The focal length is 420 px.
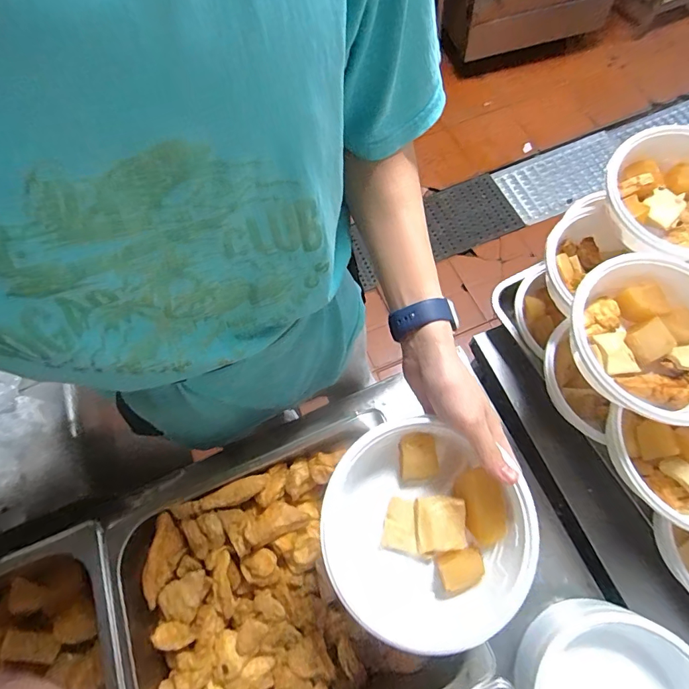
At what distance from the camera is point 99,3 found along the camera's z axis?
0.15 meters

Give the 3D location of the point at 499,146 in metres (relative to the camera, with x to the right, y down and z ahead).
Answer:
(0.685, -0.883, 1.789)

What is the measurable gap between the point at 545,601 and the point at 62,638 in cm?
55.3

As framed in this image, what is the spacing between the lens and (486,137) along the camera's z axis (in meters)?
1.84

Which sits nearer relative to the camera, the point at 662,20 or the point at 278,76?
the point at 278,76

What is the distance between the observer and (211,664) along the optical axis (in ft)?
1.46

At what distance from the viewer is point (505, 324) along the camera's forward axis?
24.00 inches

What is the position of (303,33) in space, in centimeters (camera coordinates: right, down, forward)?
(-2.0, -15.4, 20.0)

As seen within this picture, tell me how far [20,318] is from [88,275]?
43mm

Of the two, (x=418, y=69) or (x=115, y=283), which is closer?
(x=115, y=283)

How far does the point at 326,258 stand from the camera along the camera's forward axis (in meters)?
0.33

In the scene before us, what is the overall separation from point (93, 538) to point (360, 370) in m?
0.42

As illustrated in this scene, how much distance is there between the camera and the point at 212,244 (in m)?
0.27

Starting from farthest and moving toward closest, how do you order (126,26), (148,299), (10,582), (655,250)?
(10,582) > (655,250) > (148,299) > (126,26)

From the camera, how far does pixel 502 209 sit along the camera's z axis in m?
1.68

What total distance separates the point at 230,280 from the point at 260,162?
97 millimetres

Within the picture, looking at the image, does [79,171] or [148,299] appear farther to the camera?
[148,299]

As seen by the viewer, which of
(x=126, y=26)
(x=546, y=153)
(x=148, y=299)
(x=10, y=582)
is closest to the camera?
(x=126, y=26)

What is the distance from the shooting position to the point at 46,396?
24.55 inches

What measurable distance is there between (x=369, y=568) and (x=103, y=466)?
428 millimetres

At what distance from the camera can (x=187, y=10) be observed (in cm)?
16.7

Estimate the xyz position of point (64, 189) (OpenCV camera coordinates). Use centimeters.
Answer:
(-12.9, -7.2, 19.6)
